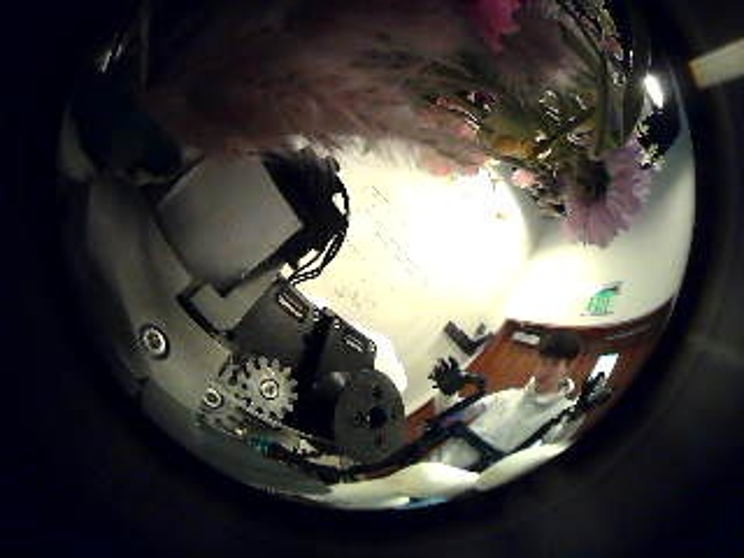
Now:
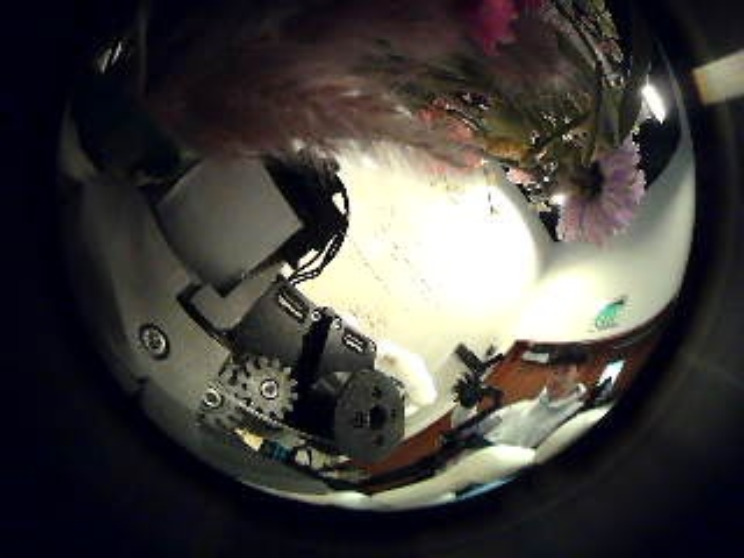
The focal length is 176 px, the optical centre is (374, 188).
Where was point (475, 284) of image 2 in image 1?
[465, 265]
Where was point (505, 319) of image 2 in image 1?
[496, 301]
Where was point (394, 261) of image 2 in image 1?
[380, 242]
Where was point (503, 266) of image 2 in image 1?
[494, 246]
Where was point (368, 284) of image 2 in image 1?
[355, 266]
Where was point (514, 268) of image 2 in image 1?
[506, 248]
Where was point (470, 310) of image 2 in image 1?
[460, 291]
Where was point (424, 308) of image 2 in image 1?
[412, 289]
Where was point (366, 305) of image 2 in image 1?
[353, 286]
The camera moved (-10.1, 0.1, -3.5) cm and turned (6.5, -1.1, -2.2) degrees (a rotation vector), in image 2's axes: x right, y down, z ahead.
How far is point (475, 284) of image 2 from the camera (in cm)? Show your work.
Match in image 1: (465, 265)
Lens distortion: too large to triangulate
Estimated depth: about 128.0 cm
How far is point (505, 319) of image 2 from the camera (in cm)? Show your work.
Match in image 1: (496, 301)
Lens distortion: too large to triangulate
Estimated depth: about 113.4 cm
